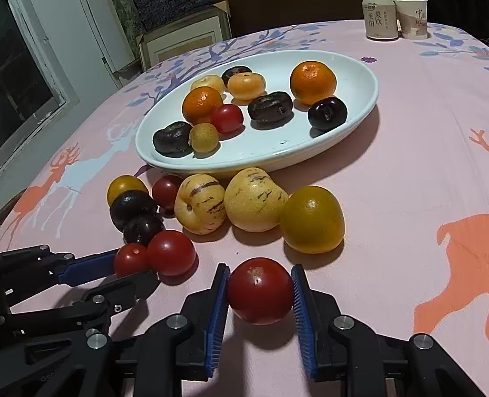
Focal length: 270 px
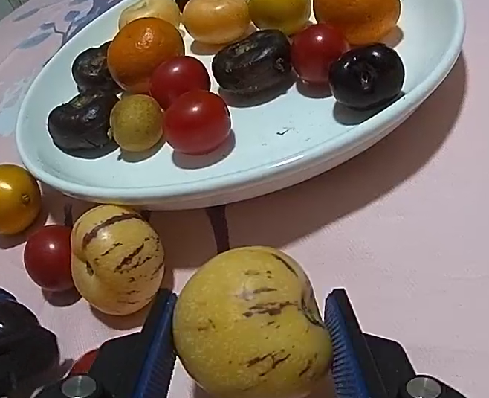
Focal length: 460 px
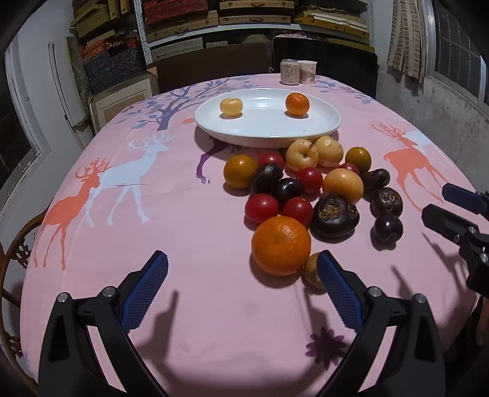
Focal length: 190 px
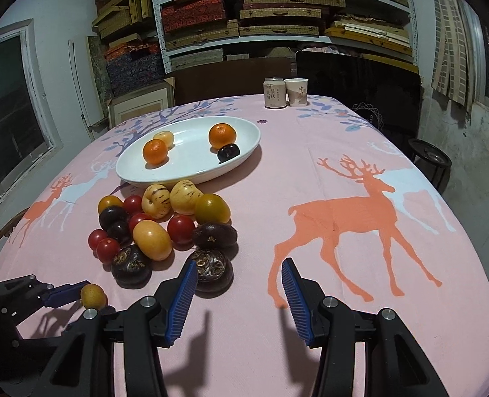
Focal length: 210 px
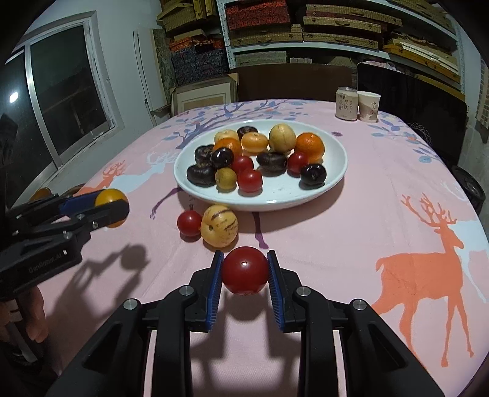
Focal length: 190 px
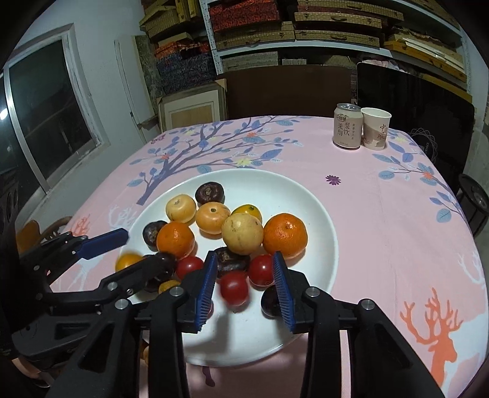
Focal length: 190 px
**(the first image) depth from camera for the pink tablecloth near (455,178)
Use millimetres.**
Around 149 mm.

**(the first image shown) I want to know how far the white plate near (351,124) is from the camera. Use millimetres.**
Around 171 mm.

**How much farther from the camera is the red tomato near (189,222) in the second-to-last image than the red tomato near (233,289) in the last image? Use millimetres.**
49 mm.

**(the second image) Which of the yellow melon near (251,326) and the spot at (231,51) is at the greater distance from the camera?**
The spot at (231,51).

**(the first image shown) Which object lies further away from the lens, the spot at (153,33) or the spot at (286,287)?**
The spot at (153,33).

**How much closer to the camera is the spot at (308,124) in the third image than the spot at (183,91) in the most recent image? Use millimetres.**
903 mm.

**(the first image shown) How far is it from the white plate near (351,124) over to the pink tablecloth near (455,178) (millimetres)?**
Around 89 mm.

